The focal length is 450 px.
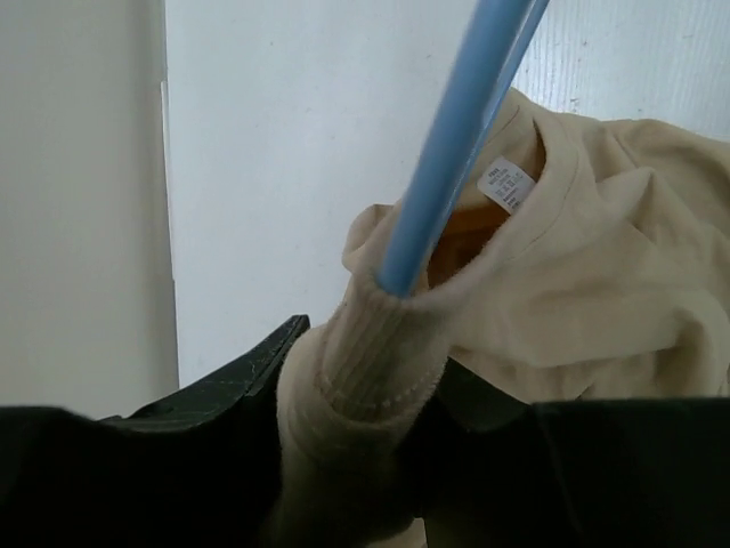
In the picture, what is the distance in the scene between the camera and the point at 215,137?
0.481 meters

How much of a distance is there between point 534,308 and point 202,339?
424 mm

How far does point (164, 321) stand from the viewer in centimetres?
58.4

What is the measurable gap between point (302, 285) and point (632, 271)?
0.292 metres

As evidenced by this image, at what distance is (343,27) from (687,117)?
26.8 cm

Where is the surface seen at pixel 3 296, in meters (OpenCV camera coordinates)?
(-0.355, 0.015, 0.430)

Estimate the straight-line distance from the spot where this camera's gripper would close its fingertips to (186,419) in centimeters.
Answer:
8.4

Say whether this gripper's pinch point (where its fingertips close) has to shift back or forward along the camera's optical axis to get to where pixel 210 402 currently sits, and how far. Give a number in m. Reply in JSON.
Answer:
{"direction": "back", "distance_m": 0.070}

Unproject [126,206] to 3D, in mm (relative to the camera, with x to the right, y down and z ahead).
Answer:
(-287, -88, 525)

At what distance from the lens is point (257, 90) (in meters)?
0.440

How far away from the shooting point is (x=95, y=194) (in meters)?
0.491

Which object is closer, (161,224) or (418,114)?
(418,114)

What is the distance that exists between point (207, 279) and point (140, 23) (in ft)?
0.990

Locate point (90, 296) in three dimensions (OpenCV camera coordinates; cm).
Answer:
(-31.6, 1.8, 50.3)

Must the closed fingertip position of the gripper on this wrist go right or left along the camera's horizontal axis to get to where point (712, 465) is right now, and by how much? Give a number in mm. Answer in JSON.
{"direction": "right", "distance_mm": 30}

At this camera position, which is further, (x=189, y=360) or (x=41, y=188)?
(x=189, y=360)

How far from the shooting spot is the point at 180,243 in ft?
1.772

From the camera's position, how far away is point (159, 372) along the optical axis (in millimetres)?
593

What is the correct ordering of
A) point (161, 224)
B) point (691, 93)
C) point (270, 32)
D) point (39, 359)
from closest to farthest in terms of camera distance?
point (691, 93) → point (270, 32) → point (39, 359) → point (161, 224)

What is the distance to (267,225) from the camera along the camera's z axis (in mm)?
459

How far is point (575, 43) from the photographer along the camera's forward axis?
289mm

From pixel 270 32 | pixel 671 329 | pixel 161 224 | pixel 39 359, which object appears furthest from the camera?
pixel 161 224

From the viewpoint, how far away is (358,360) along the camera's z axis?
6.8 cm

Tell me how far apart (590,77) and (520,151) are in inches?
6.03

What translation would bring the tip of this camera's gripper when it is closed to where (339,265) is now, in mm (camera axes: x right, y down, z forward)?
(-21, -30, 268)

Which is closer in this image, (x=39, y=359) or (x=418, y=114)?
(x=418, y=114)

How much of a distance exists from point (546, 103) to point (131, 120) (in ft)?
1.494
